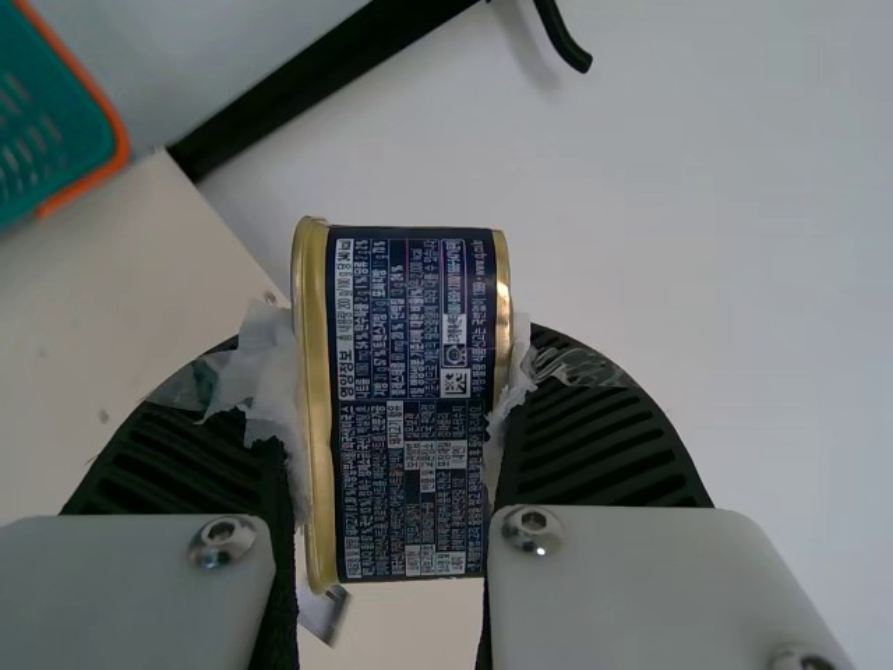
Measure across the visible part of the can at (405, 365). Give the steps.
Actual size ≈ 7.7 cm
Opposite edges: (398, 227), (416, 578)
Size in pixels = √((416 − 398)² + (578 − 227)²) = 351 px
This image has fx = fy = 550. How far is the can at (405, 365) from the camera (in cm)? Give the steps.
Depth = focal length × actual size ÷ size in pixels = 550 × 7.7 ÷ 351 = 12.1 cm
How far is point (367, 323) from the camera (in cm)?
10.9
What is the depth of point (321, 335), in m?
0.109
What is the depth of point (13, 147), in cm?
43.6
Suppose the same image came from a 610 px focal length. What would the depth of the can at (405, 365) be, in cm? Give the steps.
Depth = focal length × actual size ÷ size in pixels = 610 × 7.7 ÷ 351 = 13.4 cm
